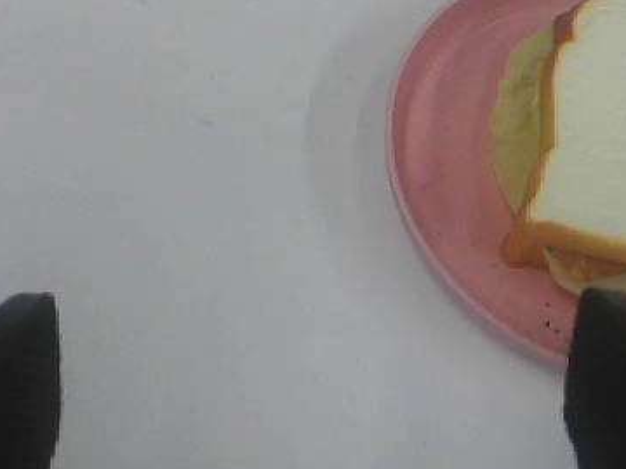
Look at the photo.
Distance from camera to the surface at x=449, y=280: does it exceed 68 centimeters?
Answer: no
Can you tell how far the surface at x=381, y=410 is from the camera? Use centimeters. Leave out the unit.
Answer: 35.8
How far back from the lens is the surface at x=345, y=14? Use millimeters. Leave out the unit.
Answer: 441
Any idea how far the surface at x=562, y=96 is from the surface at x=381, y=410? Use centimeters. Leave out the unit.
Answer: 15.1
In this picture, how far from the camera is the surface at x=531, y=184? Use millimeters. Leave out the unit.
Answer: 355
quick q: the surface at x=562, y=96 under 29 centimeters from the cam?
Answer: no
